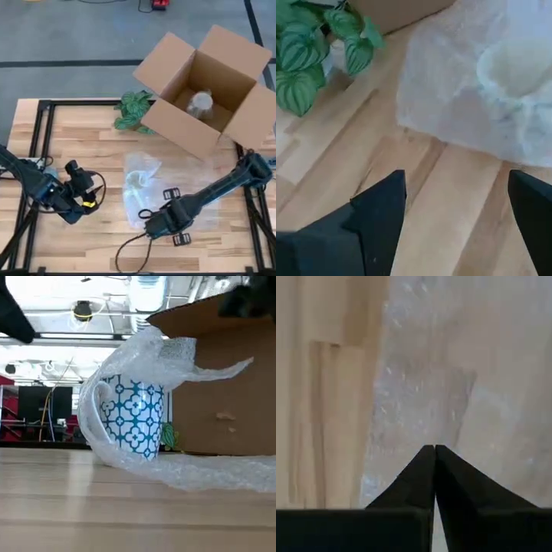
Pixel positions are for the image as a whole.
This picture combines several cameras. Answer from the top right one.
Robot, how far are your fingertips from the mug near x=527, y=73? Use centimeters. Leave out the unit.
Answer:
14.9
